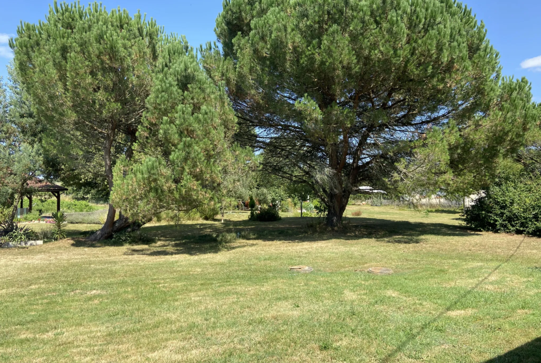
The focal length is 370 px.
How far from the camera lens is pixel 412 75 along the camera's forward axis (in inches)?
471

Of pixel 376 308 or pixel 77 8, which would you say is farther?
pixel 77 8

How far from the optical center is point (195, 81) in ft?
37.5

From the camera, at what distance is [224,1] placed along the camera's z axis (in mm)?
15180

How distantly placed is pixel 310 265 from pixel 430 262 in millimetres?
3014

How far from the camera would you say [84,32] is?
1267 cm

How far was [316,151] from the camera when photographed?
16.3 metres

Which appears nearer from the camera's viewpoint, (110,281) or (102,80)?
(110,281)

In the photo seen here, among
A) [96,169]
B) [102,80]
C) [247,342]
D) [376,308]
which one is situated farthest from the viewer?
[96,169]

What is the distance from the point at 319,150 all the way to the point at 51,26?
1088cm

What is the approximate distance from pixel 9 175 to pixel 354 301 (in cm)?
1360

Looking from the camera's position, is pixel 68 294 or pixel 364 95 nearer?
pixel 68 294

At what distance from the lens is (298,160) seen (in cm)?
1597

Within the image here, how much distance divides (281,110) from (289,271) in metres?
6.48

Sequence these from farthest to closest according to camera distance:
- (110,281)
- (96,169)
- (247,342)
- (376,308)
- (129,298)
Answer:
(96,169), (110,281), (129,298), (376,308), (247,342)

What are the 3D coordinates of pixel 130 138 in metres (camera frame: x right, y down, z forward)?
(-5.65, -1.72, 15.13)

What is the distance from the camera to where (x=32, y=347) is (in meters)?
4.32

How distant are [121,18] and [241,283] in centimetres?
1085

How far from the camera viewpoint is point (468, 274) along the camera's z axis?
25.3 feet

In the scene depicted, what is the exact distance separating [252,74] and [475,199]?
42.5 ft

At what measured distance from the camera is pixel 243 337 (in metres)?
4.42

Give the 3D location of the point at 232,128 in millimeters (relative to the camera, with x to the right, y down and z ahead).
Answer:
(-1245, -1756, 12367)

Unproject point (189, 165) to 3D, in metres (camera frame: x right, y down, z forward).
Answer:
(-2.26, -0.44, 10.48)
